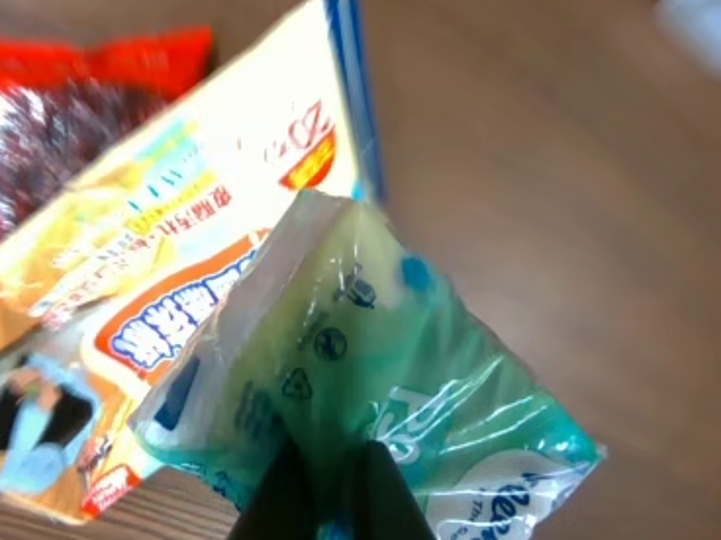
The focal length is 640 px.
farther target (the point at x=304, y=143, the point at x=706, y=112) = the point at x=706, y=112
depth to the point at x=30, y=44 = 0.239 m
range the point at x=359, y=525 to the point at x=406, y=118 = 0.256 m
depth at the point at x=406, y=118 = 0.309 m
nearer the camera, the point at x=606, y=405 or the point at x=359, y=525 = the point at x=359, y=525
